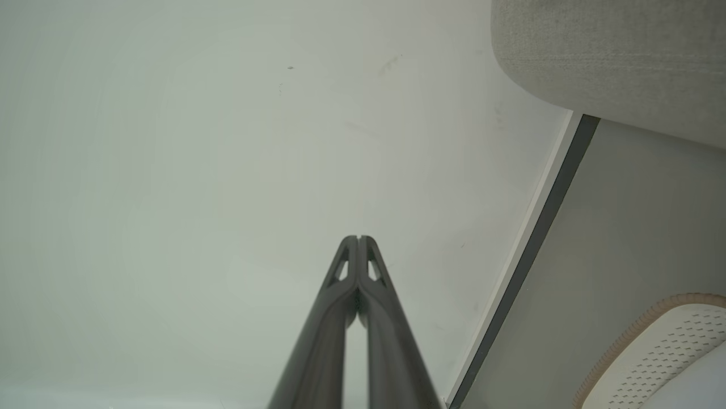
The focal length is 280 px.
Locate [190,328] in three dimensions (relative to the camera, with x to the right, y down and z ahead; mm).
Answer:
(-457, 276, 741)

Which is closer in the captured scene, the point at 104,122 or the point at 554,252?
the point at 104,122

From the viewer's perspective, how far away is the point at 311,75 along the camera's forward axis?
464 mm

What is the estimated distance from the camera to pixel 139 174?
531mm

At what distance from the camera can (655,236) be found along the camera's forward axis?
1.342 ft

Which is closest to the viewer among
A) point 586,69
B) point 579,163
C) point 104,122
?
point 586,69

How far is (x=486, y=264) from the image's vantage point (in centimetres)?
68.0

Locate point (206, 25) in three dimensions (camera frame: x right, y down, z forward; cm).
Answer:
(-23.9, -31.5, 42.1)

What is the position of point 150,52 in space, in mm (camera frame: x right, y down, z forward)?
(-338, -282, 434)

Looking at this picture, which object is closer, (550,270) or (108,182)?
(108,182)

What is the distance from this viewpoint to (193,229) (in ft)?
1.956

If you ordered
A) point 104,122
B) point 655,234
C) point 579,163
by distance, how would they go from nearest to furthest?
point 655,234, point 104,122, point 579,163

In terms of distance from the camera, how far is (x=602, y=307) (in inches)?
19.40

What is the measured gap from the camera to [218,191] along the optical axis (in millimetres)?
556

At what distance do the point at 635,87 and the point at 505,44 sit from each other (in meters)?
0.166

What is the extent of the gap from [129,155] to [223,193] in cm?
17.9

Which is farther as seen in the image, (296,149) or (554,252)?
(554,252)

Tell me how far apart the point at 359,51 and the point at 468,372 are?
936 mm

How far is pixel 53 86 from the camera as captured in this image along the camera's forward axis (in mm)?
444

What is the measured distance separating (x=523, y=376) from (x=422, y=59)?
2.503ft

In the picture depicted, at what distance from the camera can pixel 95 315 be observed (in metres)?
0.703

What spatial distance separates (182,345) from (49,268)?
36.4cm

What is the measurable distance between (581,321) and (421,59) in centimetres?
58.7
